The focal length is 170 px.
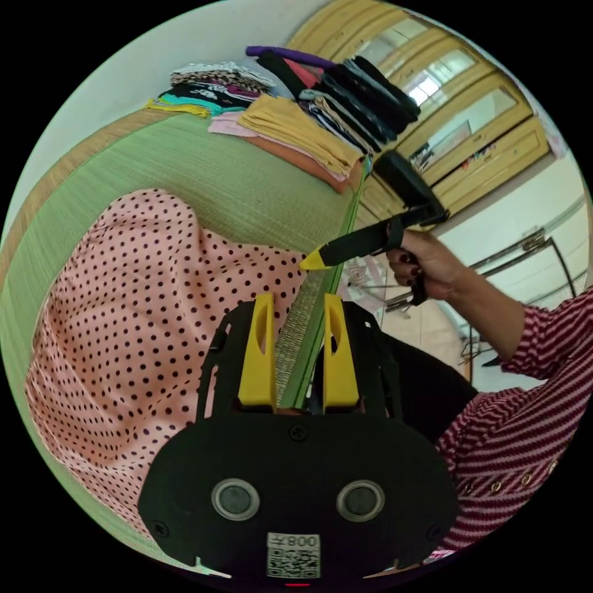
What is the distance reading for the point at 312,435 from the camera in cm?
4.6

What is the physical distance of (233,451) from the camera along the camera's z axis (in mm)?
40

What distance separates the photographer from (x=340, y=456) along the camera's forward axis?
0.040 m

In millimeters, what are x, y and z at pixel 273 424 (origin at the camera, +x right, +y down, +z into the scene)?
(-8, 40, 49)

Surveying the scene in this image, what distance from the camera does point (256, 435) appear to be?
0.045m

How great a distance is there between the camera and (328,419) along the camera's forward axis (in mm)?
50

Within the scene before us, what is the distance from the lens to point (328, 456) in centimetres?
4.0

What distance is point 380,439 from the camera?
1.67 inches

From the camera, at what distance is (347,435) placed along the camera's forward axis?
0.045 m

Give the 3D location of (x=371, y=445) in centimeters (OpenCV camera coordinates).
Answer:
(2.3, 4.6, 4.1)

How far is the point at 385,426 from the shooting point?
0.046 m
